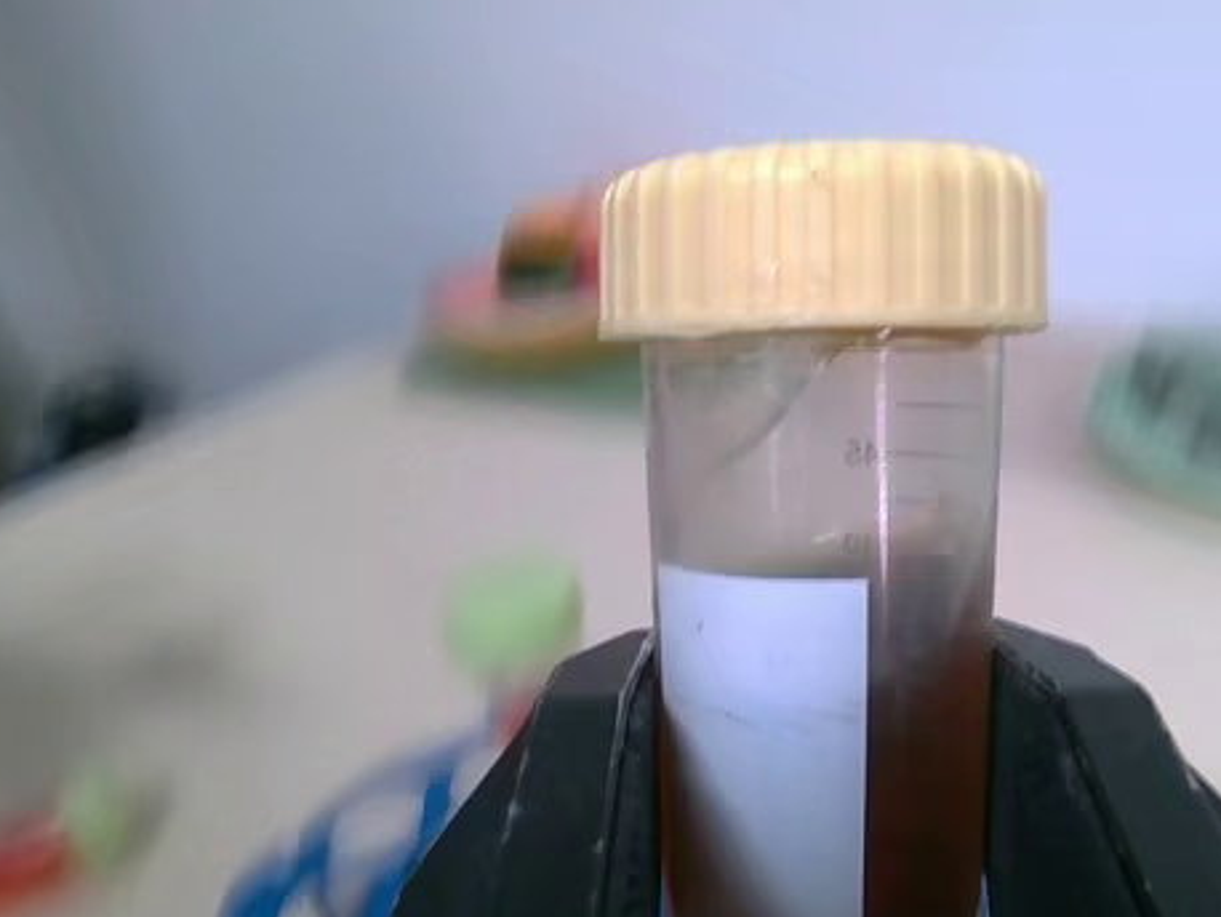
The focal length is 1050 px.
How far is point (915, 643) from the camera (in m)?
0.08
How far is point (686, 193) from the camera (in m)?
0.07
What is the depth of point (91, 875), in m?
0.37
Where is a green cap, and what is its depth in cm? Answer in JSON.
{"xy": [507, 638], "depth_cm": 25.0}
